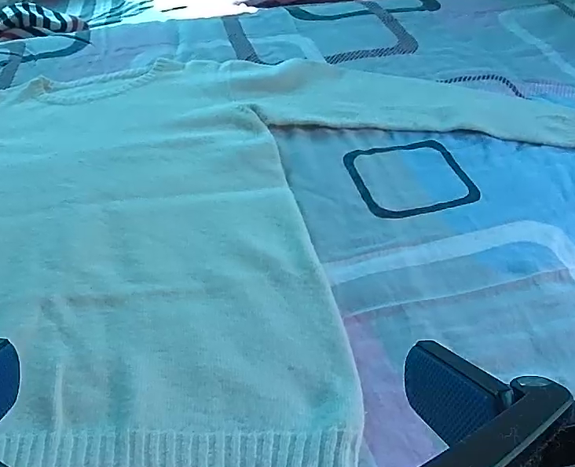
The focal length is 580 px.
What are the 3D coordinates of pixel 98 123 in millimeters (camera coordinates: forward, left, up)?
(609, 205, 120)

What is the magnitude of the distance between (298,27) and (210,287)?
21.03 inches

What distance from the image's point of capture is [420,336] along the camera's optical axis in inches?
15.18

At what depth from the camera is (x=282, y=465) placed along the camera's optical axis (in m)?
0.306

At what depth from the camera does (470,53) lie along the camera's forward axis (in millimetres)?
740

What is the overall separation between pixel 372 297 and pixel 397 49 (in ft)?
1.488

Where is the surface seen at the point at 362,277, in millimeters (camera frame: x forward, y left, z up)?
(431, -56, -33)

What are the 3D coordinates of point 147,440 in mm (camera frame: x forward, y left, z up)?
(317, 78, -121)

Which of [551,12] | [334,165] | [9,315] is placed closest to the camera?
[9,315]

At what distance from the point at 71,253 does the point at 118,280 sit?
5.5cm

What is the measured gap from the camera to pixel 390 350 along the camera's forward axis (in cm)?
37.7

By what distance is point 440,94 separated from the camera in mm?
650

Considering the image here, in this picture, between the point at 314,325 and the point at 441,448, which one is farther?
the point at 314,325

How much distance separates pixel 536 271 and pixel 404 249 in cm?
10.9

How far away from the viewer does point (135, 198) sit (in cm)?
50.3

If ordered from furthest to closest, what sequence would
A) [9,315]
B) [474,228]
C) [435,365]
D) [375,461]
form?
[474,228] > [9,315] > [375,461] > [435,365]

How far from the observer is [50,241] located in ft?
1.492

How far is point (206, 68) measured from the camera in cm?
70.6

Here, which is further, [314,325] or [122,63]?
[122,63]

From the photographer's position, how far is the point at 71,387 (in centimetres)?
34.2

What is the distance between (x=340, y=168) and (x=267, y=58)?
0.878 feet

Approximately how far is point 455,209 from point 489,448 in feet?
1.434

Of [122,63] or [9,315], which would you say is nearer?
[9,315]
